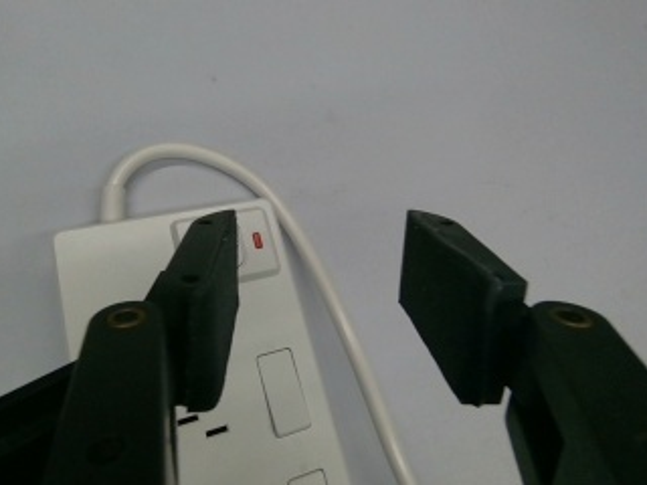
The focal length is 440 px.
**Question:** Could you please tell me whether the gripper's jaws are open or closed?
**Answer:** Open

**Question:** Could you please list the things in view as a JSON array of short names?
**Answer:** ["power strip", "cable", "gripper fingers", "plain surface"]

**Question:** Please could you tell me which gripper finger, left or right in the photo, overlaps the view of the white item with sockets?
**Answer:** The left finger

**Question:** Measure the straight-line distance from the red light at (257, 241) to point (33, 102). Tell me briefly.
**Answer:** Around 0.122 m, point to point.

